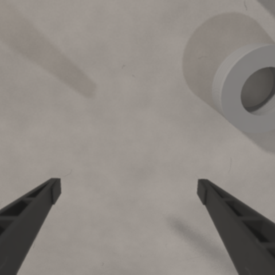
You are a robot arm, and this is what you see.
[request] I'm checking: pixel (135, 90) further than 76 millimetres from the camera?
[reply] Yes.
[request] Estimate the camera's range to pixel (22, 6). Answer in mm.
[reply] Roughly 151 millimetres.
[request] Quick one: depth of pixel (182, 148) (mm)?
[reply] Roughly 197 millimetres.
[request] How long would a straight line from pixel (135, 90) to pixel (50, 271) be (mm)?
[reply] Roughly 197 millimetres.
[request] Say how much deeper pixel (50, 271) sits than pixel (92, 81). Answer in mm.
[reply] Roughly 73 millimetres.
